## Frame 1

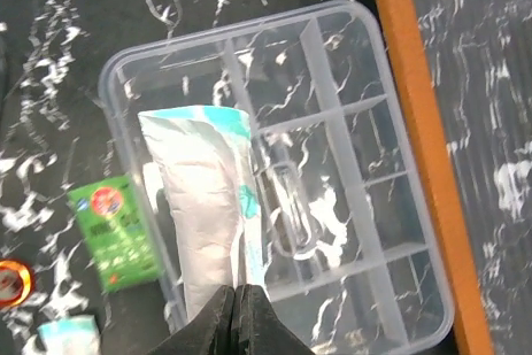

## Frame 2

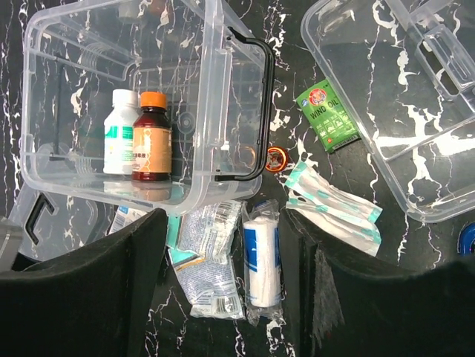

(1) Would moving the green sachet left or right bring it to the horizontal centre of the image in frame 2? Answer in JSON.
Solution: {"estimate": "left"}
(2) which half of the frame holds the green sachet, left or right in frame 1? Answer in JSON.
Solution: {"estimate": "left"}
